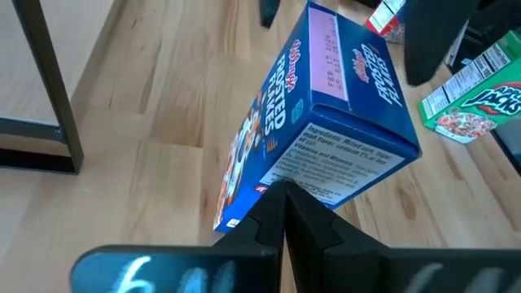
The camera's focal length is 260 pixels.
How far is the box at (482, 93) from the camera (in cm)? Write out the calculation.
Physical size ~ 8.3 cm
Opposite edges: (462, 68), (505, 122)
Size in the image = sqrt((505 - 462)**2 + (122 - 68)**2) = 69 px
Depth = focal length * physical size / size in the image = 260 * 8.3 / 69 = 31.3 cm
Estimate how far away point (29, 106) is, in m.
0.12
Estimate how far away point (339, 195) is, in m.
0.11
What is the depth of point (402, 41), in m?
0.45
